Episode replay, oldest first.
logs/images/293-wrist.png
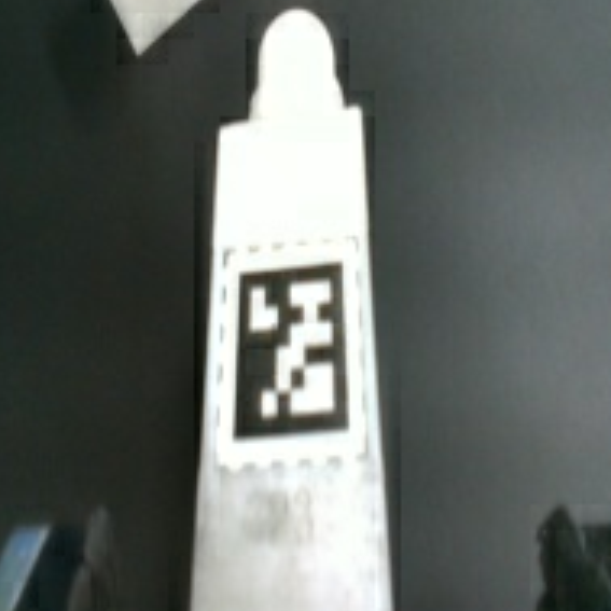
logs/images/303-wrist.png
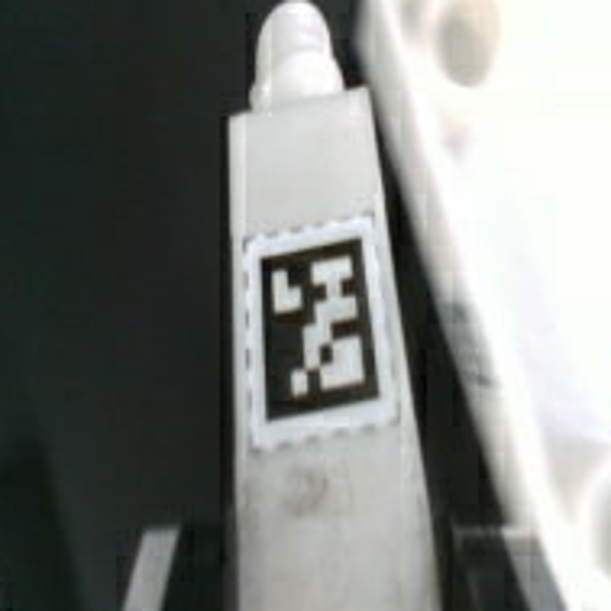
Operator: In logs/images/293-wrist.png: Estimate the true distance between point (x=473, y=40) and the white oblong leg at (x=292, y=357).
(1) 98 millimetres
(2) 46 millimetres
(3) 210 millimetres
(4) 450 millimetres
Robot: 1
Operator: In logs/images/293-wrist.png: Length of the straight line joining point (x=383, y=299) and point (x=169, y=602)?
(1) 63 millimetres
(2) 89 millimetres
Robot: 1
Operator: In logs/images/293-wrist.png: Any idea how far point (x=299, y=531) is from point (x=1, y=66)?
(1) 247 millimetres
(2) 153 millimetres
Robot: 2
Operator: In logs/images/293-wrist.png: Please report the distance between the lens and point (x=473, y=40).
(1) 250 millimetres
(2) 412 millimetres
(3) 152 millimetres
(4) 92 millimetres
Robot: 3
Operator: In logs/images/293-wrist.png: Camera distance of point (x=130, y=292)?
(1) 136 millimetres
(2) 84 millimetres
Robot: 1
